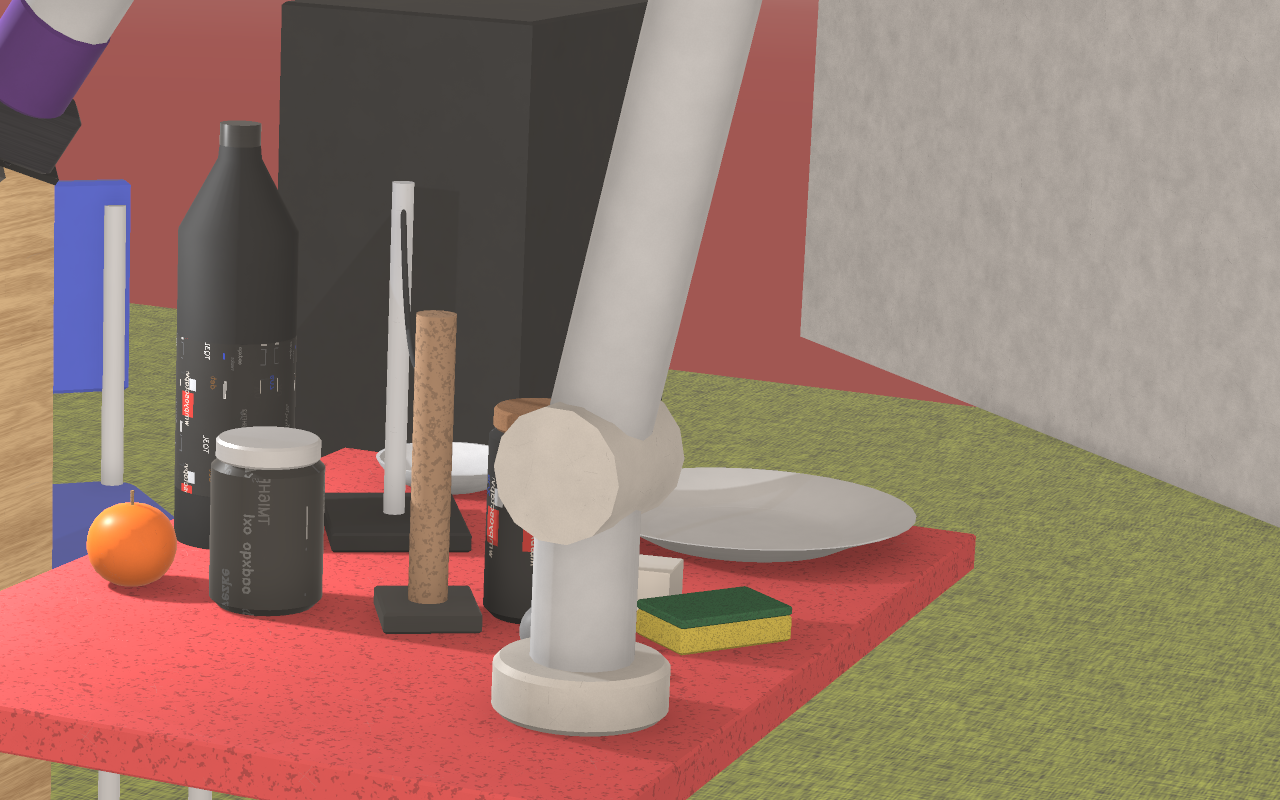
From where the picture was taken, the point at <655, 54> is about 1.89 meters away.
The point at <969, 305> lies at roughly 7.06 meters from the camera.
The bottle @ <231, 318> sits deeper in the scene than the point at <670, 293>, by 0.40 meters.
